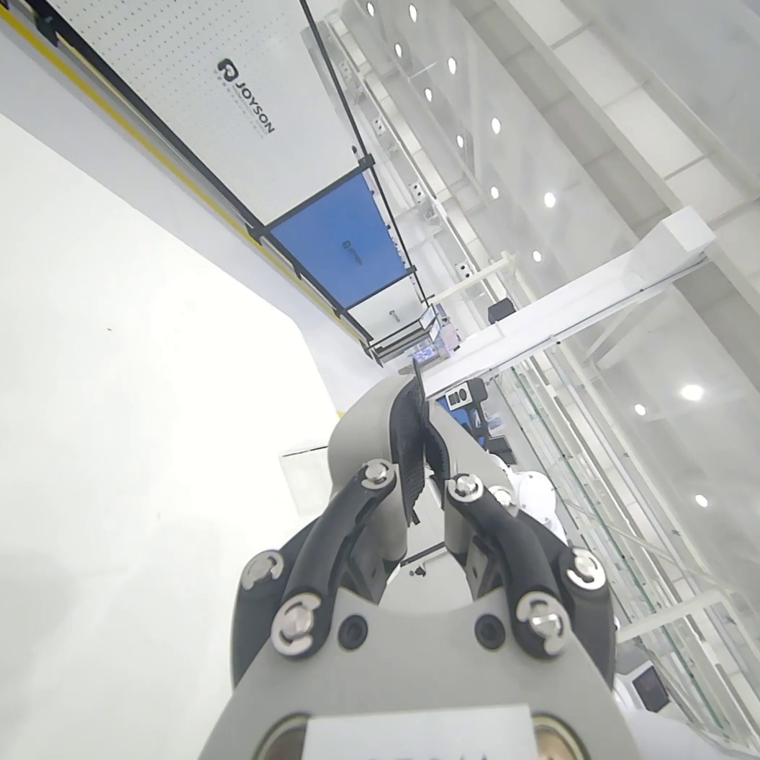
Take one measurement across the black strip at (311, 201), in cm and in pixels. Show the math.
Real size ≈ 85.7 cm
Endpoints: (272, 229), (372, 158)
Size in the image = √((372 - 272)² + (229 - 158)²) = 123 px
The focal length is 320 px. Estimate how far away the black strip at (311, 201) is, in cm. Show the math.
Depth = focal length × real size / size in the image = 320 × 85.7 / 123 = 223.0 cm
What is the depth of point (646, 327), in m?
3.92
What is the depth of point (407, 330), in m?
4.05
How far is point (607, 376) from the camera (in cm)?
492.3
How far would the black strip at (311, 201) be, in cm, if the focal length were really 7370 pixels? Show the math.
Depth = focal length × real size / size in the image = 7370 × 85.7 / 123 = 5135.0 cm
